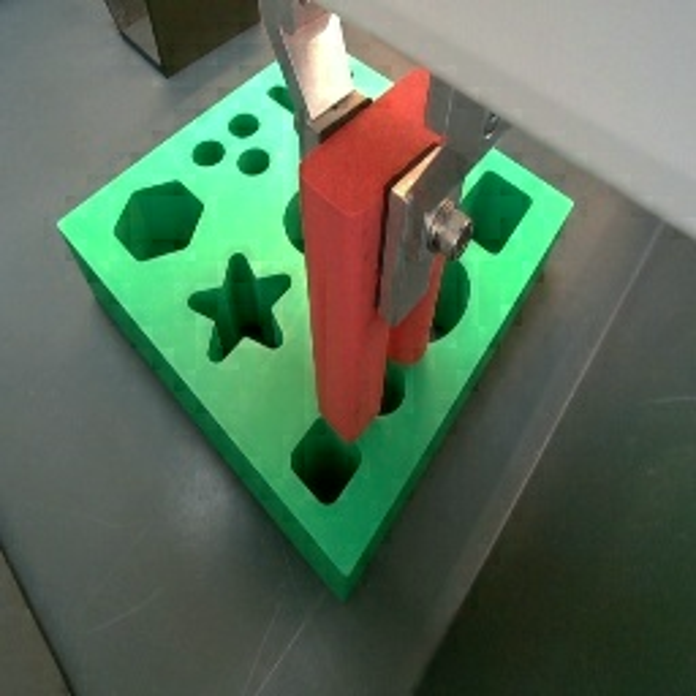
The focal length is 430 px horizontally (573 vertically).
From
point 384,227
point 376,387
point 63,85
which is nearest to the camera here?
point 384,227

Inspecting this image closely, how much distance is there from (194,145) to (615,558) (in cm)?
28.8

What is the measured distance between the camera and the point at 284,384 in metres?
0.212

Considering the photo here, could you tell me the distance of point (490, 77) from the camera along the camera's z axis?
0.235 feet

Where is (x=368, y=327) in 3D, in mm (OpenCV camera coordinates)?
(10, -6, 142)

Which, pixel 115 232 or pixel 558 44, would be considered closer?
pixel 558 44

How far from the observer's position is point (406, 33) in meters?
0.078

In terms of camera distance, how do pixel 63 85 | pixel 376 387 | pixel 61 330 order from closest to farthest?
pixel 376 387 < pixel 61 330 < pixel 63 85

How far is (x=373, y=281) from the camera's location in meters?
0.130

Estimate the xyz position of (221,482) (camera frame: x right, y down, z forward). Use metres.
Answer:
(-0.067, 0.056, 0.240)

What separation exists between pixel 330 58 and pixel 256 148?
179mm

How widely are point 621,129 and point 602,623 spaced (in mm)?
124

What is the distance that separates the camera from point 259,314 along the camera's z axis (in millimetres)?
262

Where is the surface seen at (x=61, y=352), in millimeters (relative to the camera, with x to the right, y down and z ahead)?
(-181, 0, 274)

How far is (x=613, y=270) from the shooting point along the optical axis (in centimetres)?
31.8

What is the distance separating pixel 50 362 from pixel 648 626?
0.316 m

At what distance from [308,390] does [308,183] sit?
10.8cm

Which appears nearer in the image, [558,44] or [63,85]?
[558,44]

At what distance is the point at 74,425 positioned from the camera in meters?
0.252

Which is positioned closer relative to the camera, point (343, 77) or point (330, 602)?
point (343, 77)

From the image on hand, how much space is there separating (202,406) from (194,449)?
4.8 centimetres

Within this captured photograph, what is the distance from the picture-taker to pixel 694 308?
0.211 meters

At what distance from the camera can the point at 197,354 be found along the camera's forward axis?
0.712 feet
